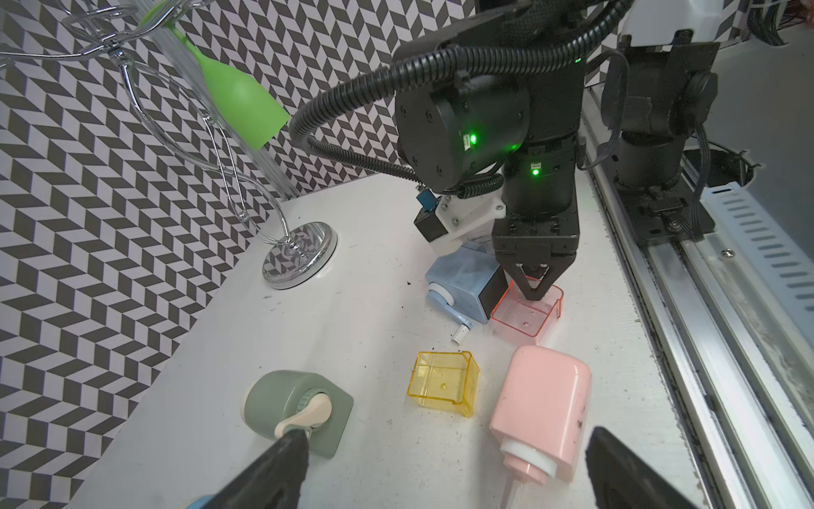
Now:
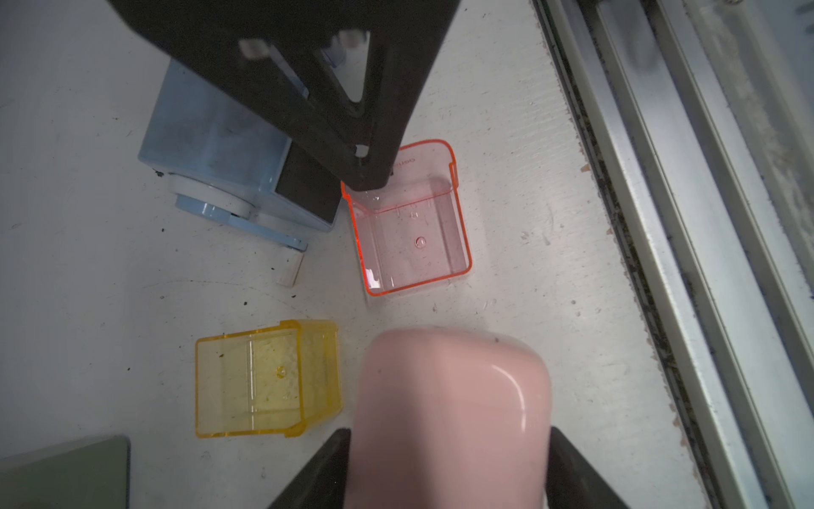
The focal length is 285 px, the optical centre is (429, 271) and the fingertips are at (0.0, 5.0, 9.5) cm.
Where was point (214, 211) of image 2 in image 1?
[442, 299]
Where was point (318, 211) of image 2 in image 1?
[486, 311]
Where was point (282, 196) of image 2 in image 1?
[478, 299]
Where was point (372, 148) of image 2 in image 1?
[539, 286]
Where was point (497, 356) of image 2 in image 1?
[566, 357]
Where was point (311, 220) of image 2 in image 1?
[481, 314]
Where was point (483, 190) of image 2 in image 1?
[573, 319]
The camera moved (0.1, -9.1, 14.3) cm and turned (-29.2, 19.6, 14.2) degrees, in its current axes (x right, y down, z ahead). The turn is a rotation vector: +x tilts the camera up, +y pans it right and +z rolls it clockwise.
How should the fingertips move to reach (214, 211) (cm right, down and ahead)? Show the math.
In image 1: (442, 299)
Lens distortion: small
Without the rotation = (442, 299) rotated by (29.2, -19.6, -14.2) degrees = (325, 153)
Shift in x = 325 − 214 = 111 px
Pixels from centre = 325 − 429 = -104 px
Depth = (focal length × move right − pixels from centre × move ahead) ÷ shift = (285 × 0.1 − (-104) × 14.3) ÷ 111 = (28.5 − (-1487.2)) ÷ 111 = 1515.7 ÷ 111 = 13.7 cm
Right of the camera = (x − centre x) × depth ÷ focal length = (214 − 429) × 13.7 ÷ 285 = -10.3 cm
Down from the camera = (y − centre y) × depth ÷ focal length = (211 − 271) × 13.7 ÷ 285 = -2.9 cm
Offset = (right, down, depth) − fingertips = (-10.3, -2.9, 13.7) − (0.0, 5.0, 9.5) = (-10.3, -7.9, 4.2) cm
If I closed now, would that point be between the fingertips? no
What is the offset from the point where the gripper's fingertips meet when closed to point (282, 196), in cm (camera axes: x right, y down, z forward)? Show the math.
In image 1: (478, 299)
Lens distortion: small
Without the rotation = (478, 299) rotated by (29.2, -19.6, -14.2) degrees = (364, 145)
Shift in x = 364 − 282 = 82 px
Pixels from centre = 364 − 429 = -65 px
Depth = (focal length × move right − pixels from centre × move ahead) ÷ shift = (285 × 0.1 − (-65) × 14.3) ÷ 82 = (28.5 − (-929.5)) ÷ 82 = 958 ÷ 82 = 11.7 cm
Right of the camera ≈ -6.1 cm
Down from the camera ≈ -2.9 cm
Offset = (right, down, depth) − fingertips = (-6.1, -2.9, 11.7) − (0.0, 5.0, 9.5) = (-6.1, -7.9, 2.2) cm
If I closed now, would that point be between the fingertips? no
